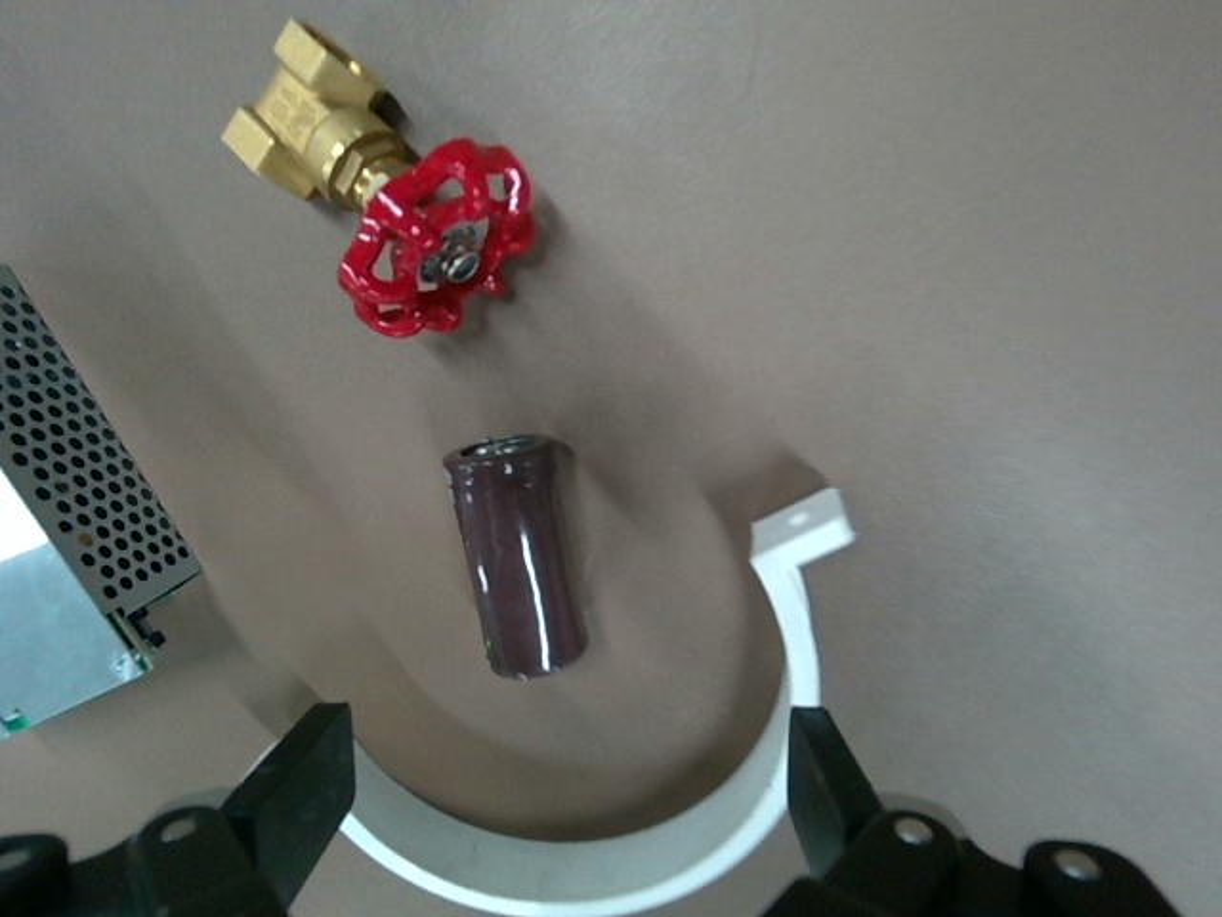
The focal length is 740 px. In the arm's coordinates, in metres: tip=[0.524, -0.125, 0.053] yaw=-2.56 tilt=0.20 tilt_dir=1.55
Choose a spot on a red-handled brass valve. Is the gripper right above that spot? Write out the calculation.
Red-handled brass valve: pixel (392, 211)
Where the gripper would land: (605, 621)
Gap right in the image ≈ -0.034 m
Gap up in the image ≈ 0.116 m
Image right, in the arm's axes = (cos(yaw), sin(yaw)) = (cos(-2.56), sin(-2.56)) = (-0.836, -0.549)
Image up, in the arm's axes = (-sin(yaw), cos(yaw)) = (0.549, -0.836)
Move = gap right · image right + gap up · image up = -0.034 · (-0.836, -0.549) + 0.116 · (0.549, -0.836) = (0.092, -0.078) m
Goal = tip + move = (0.524, -0.125) + (0.092, -0.078) = (0.616, -0.203) m
Length of the move = √(0.092² + (-0.078)²) = 0.121 m
Lined up (within 0.02 m)? 0.121 ≥ 0.02, so no
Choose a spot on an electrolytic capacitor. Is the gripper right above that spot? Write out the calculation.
Electrolytic capacitor: pixel (516, 556)
Where the gripper would land: (605, 621)
Gap right in the image ≈ -0.019 m
Gap up in the image ≈ 0.031 m
Image right, in the arm's axes = (cos(yaw), sin(yaw)) = (cos(-2.56), sin(-2.56)) = (-0.836, -0.549)
Image up, in the arm's axes = (-sin(yaw), cos(yaw)) = (0.549, -0.836)
Move = gap right · image right + gap up · image up = -0.019 · (-0.836, -0.549) + 0.031 · (0.549, -0.836) = (0.033, -0.015) m
Goal = tip + move = (0.524, -0.125) + (0.033, -0.015) = (0.557, -0.140) m
Length of the move = √(0.033² + (-0.015)²) = 0.036 m
Lined up (within 0.02 m)? 0.036 ≥ 0.02, so no
